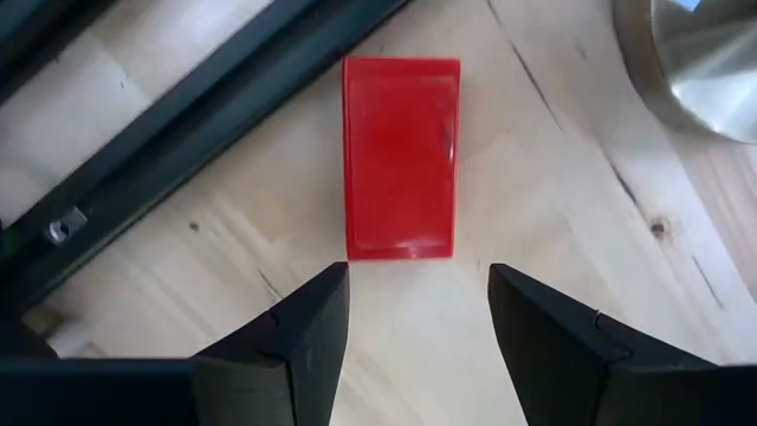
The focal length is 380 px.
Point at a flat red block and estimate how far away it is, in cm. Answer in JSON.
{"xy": [402, 156], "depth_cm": 11.9}
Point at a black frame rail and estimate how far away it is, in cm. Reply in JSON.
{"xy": [178, 141], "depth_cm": 11.2}
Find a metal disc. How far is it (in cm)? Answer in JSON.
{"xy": [698, 59], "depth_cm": 11.7}
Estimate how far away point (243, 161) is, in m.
0.132
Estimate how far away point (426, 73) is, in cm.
11.6
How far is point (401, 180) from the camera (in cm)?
12.1
